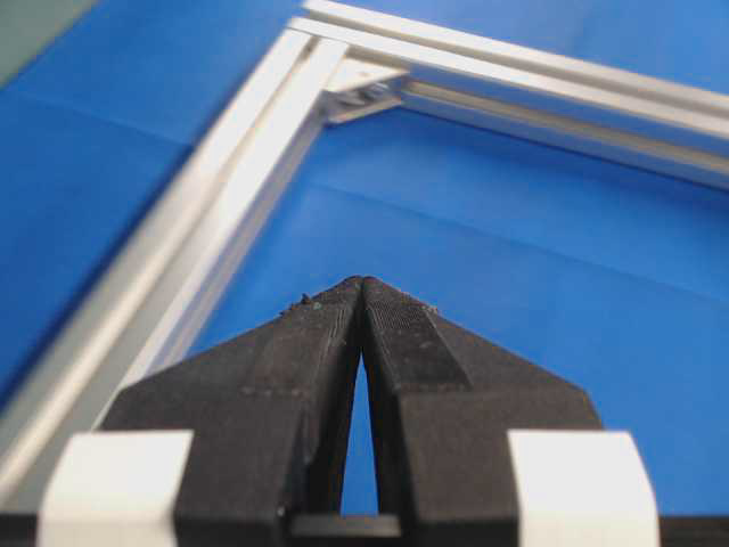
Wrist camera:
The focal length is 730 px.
Prompt: How far is it from the surface at column 709, row 150 over to the surface at column 534, row 27? No need to be exact. Don't use digits.
Response: One hundred twenty-four millimetres

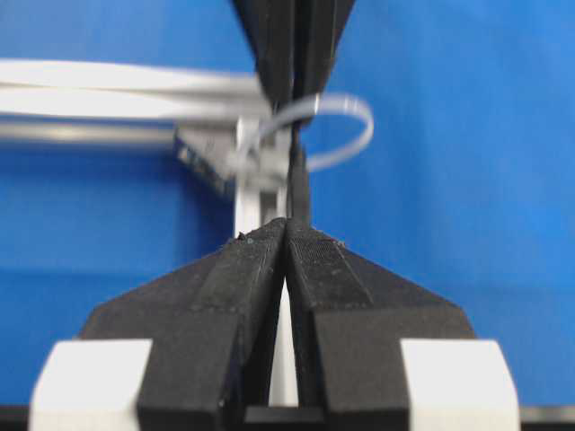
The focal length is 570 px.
Prompt: How far is it from the surface at column 227, row 286 over to the surface at column 193, row 132? No need to be exact. Don't use digits.
Response: One hundred ninety-six millimetres

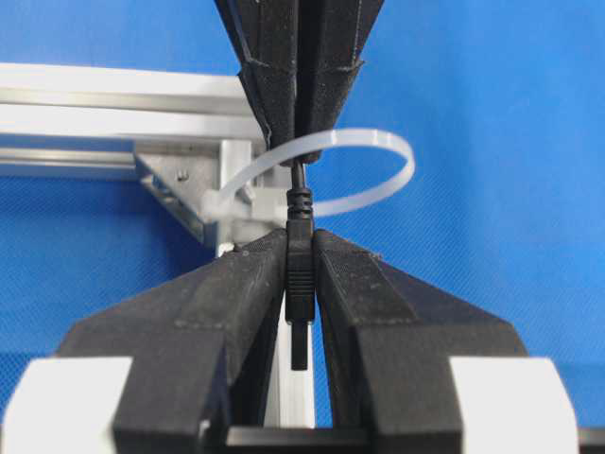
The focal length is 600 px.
Prompt: How far is it from the surface at column 474, row 18 over to the surface at column 59, row 159? No need to be exact. Don't use digits.
Response: Two hundred seven millimetres

